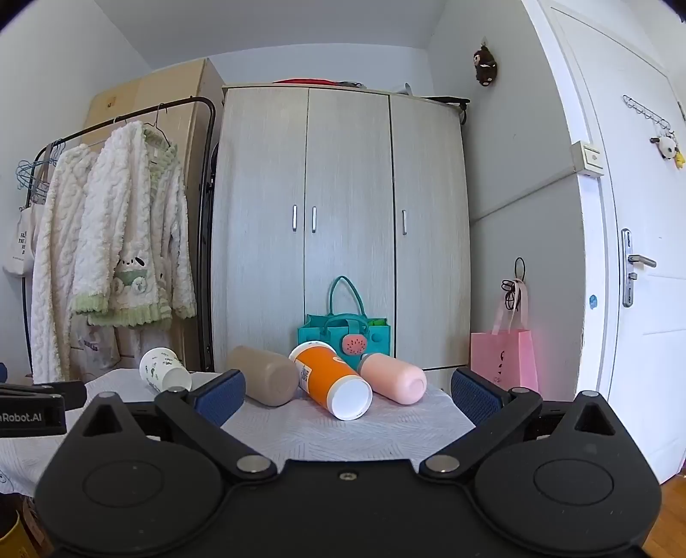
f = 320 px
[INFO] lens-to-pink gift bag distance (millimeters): 937
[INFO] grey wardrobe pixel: 343,223
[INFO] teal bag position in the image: 343,333
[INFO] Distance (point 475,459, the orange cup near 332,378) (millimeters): 346
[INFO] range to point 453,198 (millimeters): 1260
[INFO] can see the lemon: no
